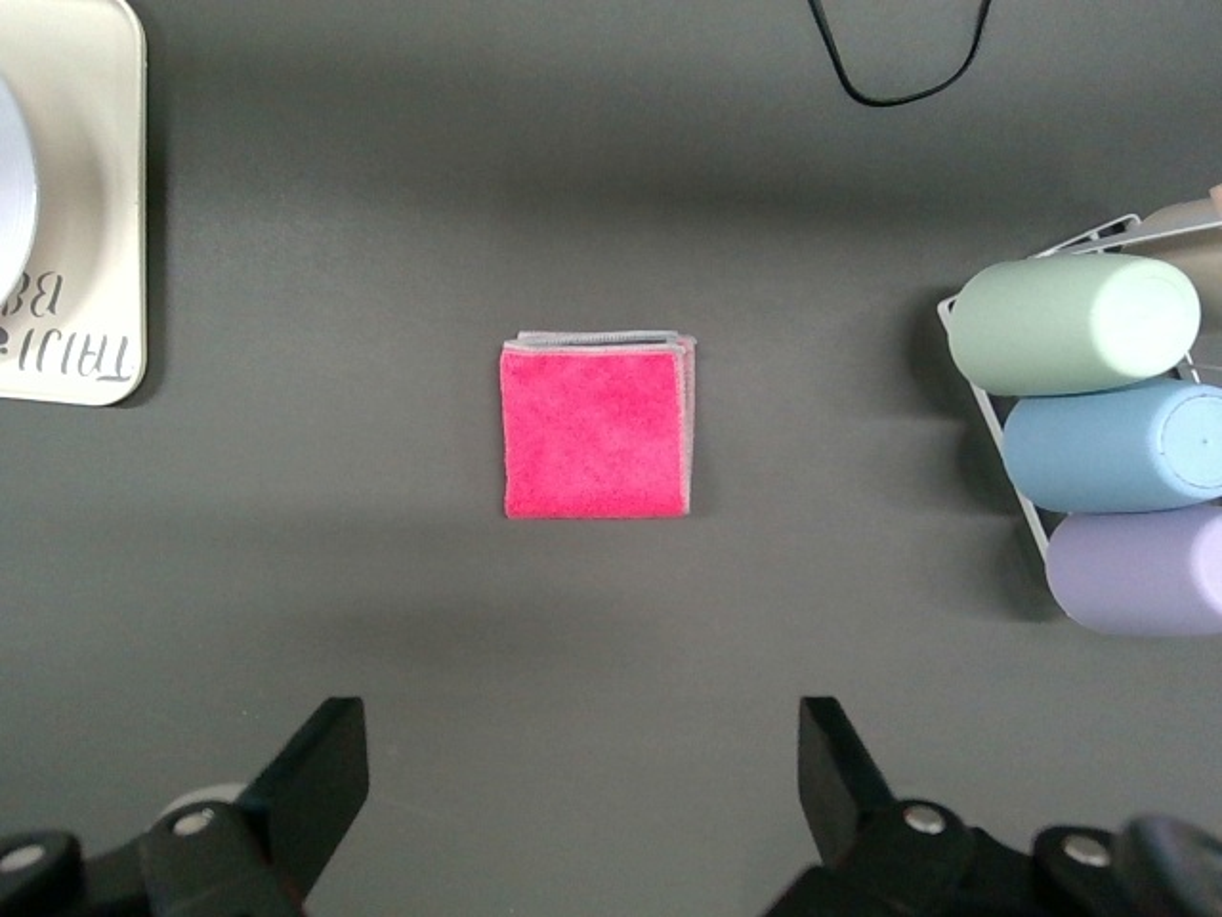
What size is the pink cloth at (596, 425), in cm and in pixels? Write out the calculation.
Actual span ≈ 12.2 cm
Endpoints: (505, 425), (692, 425)
Apparent span = 692 - 505 = 187 px
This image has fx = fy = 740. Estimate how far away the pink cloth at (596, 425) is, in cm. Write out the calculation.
Depth = focal length * actual span / apparent span = 740 * 12.2 / 187 = 48.3 cm
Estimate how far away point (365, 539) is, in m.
0.510
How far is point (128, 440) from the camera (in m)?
0.507
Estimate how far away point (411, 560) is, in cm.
51.1
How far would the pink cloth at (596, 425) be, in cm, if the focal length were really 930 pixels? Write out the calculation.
Depth = focal length * actual span / apparent span = 930 * 12.2 / 187 = 60.7 cm
